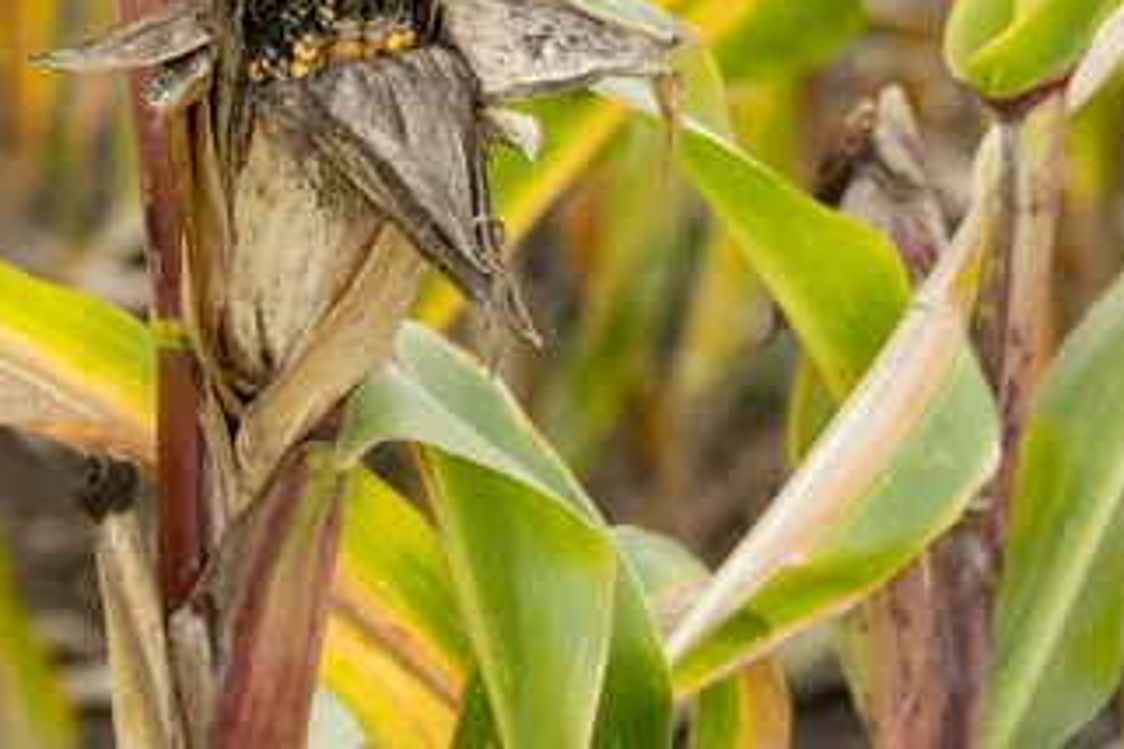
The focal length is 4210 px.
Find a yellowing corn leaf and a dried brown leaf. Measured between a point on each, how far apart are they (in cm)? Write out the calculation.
Yellowing corn leaf: at (19, 372), depth ~ 108.0 cm
Dried brown leaf: at (411, 159), depth ~ 93.0 cm
Difference across the image ~ 11.3 cm
Depth difference = 108.0 - 93.0 = 15.0 cm
Straight-line distance = sqrt(difference across the image**2 + depth difference**2) = sqrt(11.3**2 + 15.0**2) = 18.8 cm
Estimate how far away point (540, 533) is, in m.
1.06
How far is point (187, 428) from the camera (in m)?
1.03
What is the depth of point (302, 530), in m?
1.02
